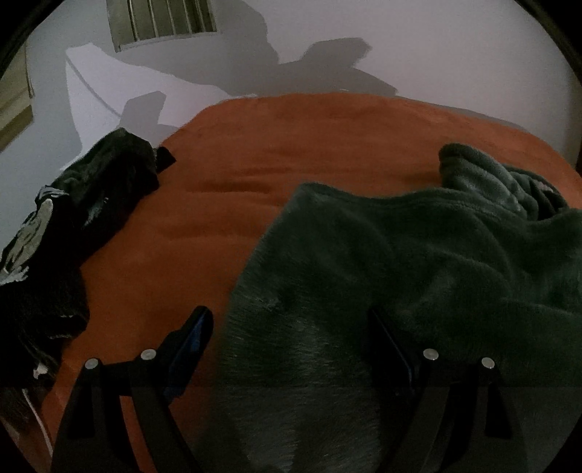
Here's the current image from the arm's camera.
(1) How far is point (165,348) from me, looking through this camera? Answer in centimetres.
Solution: 7.0 centimetres
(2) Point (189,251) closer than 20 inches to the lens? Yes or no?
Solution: Yes
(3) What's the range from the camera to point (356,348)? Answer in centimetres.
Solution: 9.3 centimetres
